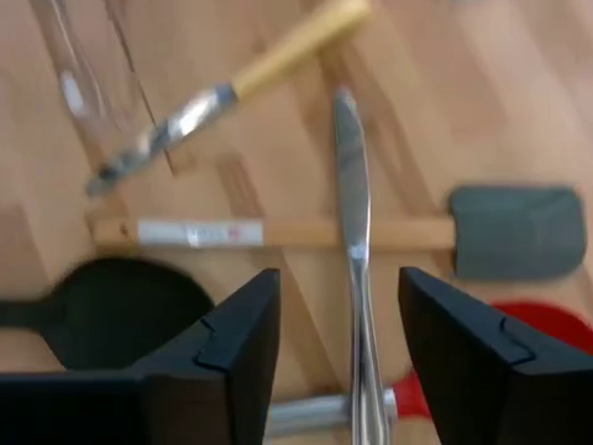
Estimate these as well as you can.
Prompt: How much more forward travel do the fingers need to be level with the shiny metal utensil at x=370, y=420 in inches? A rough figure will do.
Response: 3 in

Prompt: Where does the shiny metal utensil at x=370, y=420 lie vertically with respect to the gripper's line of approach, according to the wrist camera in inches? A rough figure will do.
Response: Down by 5 in

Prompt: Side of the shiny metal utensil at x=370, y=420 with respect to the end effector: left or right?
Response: Right

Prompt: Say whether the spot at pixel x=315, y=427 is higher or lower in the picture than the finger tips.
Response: Lower

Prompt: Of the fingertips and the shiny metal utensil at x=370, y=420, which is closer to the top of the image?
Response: The fingertips

